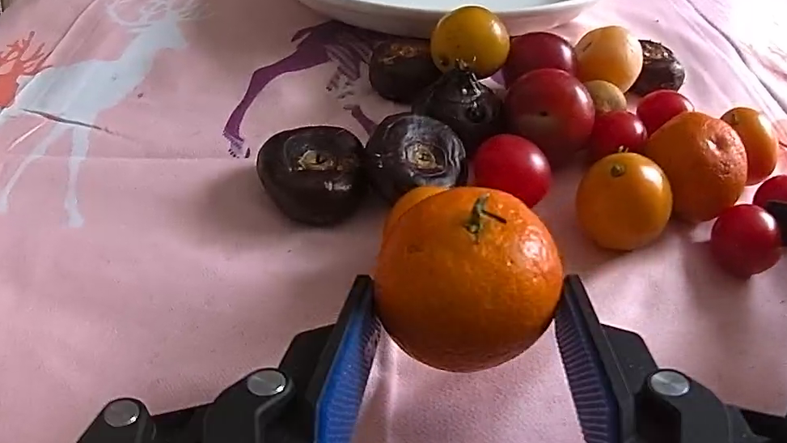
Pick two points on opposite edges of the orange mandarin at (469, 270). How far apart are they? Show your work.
Physical span ≈ 4.1 cm
Opposite edges: (445, 371), (489, 188)
Span in the image = sqrt((489 - 445)^2 + (371 - 188)^2) = 188 px
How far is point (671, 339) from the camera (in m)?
0.153
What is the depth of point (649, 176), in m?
0.171
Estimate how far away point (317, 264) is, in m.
0.170
